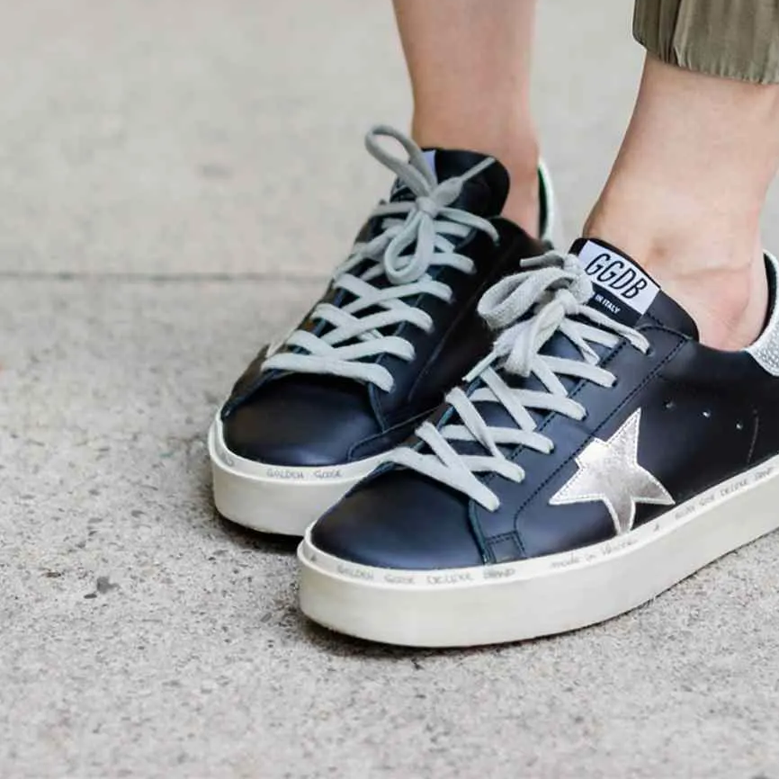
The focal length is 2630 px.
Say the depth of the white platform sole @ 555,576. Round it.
Approx. 45 inches
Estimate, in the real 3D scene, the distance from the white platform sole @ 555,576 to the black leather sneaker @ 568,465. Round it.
Approx. 2 inches
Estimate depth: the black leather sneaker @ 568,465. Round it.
Approx. 46 inches
